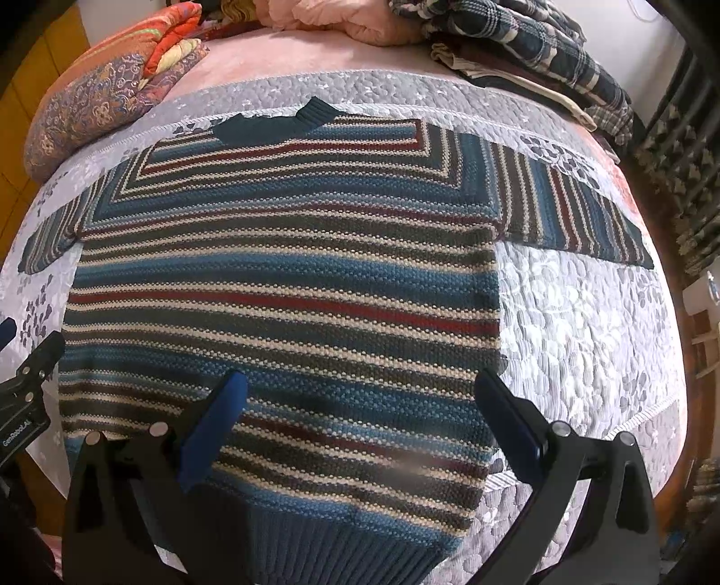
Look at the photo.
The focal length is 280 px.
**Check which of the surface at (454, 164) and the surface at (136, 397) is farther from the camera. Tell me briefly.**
The farther one is the surface at (454, 164).

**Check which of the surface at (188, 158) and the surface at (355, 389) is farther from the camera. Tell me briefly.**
The farther one is the surface at (188, 158).

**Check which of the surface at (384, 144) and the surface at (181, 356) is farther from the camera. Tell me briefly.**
The farther one is the surface at (384, 144).

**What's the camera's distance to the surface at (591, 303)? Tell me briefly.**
It's roughly 245 millimeters from the lens.

